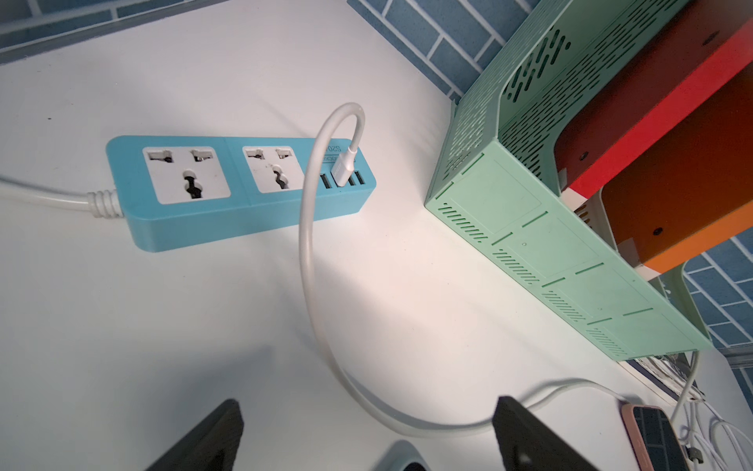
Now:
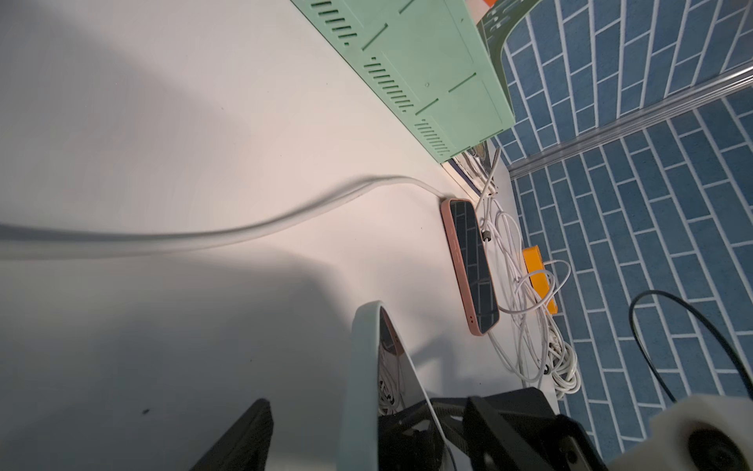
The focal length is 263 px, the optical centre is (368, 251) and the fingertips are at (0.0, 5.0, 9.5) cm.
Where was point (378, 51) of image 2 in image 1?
[555, 288]
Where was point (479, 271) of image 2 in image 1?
out of view
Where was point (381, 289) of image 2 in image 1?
out of view
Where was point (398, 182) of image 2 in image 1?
[575, 387]
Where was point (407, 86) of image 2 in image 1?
[579, 307]
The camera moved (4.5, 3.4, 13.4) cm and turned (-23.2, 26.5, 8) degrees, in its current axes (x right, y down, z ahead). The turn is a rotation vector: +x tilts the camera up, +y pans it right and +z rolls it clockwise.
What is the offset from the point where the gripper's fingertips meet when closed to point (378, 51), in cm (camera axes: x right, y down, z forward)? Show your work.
In image 1: (555, 288)
Lens distortion: small, but non-square pixels can throw off triangulation
Depth ≈ 20.6 cm
Right of the camera ≈ 0.8 cm
Down from the camera ≈ -14.7 cm
Offset = (right, down, depth) − fingertips = (0.8, -14.7, 20.6) − (0.0, 5.0, 9.5) = (0.8, -19.7, 11.1) cm
Between the fingers? no
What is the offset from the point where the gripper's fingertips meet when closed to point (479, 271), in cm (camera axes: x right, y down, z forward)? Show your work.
In image 1: out of view, so can't triangulate
Depth ≈ 30.6 cm
Right of the camera = (x − centre x) × depth ÷ focal length = (479 − 368) × 30.6 ÷ 263 = 12.9 cm
Down from the camera = (y − centre y) × depth ÷ focal length = (271 − 251) × 30.6 ÷ 263 = 2.3 cm
Offset = (right, down, depth) − fingertips = (12.9, 2.3, 30.6) − (0.0, 5.0, 9.5) = (12.9, -2.7, 21.1) cm
Between the fingers? no
